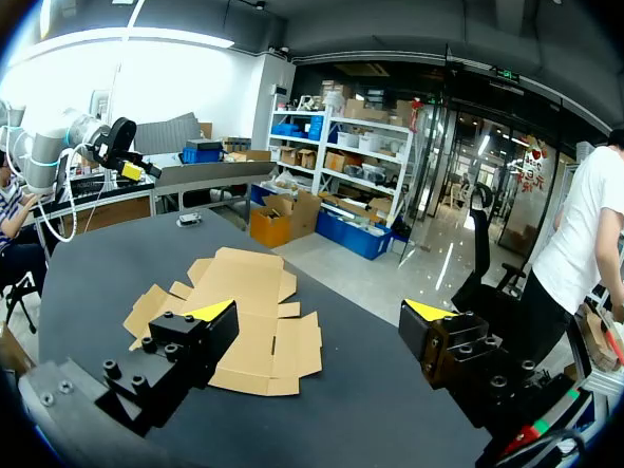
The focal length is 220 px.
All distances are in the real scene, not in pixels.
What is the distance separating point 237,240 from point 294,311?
33.9 cm

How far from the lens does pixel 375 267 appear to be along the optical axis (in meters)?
2.090

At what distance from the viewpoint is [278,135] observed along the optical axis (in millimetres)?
3288

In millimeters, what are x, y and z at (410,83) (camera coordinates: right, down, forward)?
(1687, -2610, 2956)

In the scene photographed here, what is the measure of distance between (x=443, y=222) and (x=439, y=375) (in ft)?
15.934

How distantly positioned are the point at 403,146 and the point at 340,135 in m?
0.812

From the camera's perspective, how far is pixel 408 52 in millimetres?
1934

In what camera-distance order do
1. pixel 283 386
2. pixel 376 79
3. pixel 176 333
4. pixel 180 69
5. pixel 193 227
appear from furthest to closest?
pixel 376 79 > pixel 180 69 > pixel 193 227 > pixel 283 386 > pixel 176 333

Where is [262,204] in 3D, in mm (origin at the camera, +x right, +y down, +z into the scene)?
(-680, -401, 2977)

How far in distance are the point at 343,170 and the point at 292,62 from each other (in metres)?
2.601

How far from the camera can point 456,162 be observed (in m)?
4.050

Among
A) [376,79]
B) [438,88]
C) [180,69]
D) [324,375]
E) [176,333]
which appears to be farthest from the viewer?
[376,79]

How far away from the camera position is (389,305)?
5.225ft

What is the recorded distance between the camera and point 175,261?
19.88 inches

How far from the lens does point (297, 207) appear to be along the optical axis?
89.79 inches

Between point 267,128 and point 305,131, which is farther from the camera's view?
point 267,128

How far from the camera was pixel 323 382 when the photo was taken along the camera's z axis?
293mm

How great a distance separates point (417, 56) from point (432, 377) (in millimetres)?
3168

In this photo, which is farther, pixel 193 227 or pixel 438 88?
pixel 438 88

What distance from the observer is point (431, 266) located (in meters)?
2.242

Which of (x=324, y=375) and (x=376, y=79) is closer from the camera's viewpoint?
(x=324, y=375)

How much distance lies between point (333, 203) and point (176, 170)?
1827 mm

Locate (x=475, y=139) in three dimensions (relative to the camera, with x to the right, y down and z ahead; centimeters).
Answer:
(362.3, -207.6, 363.5)
